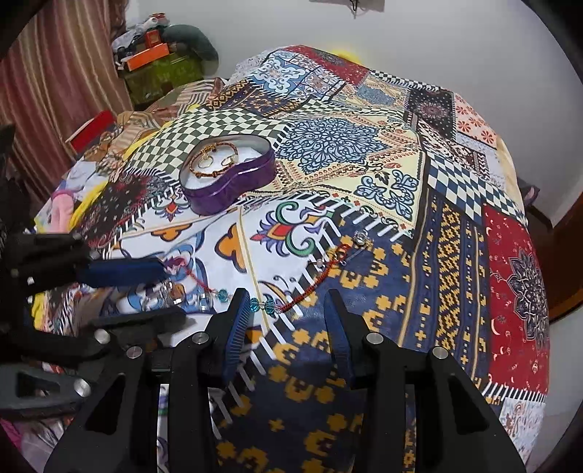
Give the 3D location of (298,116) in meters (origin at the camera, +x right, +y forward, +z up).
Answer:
(0.026, 0.347, 0.215)

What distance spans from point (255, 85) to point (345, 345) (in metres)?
0.511

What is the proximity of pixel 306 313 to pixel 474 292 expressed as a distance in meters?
0.139

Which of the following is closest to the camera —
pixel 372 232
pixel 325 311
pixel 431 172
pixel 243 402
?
pixel 243 402

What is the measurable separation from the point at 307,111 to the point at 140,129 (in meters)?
0.672

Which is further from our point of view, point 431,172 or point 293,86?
point 293,86

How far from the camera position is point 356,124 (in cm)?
26.8

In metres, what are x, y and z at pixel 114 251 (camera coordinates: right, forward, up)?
(-0.169, 0.178, -0.011)

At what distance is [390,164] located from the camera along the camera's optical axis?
0.615ft

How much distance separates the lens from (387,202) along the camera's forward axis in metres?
0.163

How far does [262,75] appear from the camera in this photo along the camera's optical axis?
411 mm

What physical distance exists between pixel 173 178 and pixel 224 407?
0.256 metres

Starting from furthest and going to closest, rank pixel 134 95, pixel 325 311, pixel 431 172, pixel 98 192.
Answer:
pixel 134 95, pixel 98 192, pixel 431 172, pixel 325 311

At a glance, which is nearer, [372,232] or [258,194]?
[372,232]

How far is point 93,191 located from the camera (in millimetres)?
452

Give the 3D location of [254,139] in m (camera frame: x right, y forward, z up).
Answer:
(-0.032, 0.227, 0.111)

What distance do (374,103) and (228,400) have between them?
1.955 ft

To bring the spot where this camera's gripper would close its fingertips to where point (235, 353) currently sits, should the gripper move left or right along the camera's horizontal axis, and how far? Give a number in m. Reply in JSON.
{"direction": "left", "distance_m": 0.020}

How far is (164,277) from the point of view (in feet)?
0.445

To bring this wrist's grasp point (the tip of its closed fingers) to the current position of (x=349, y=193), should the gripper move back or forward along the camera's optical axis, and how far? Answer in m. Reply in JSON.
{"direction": "forward", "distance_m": 0.037}

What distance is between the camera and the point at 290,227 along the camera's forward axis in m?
0.153

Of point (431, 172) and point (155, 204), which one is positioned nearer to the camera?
point (431, 172)

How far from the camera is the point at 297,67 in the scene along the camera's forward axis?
17.14 inches

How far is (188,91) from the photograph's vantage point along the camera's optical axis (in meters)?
0.821

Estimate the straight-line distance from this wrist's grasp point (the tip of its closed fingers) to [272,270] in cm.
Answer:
2.1

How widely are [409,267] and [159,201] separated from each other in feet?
0.817

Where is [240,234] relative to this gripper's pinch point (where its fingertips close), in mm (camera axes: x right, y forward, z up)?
(-31, 23, 41)
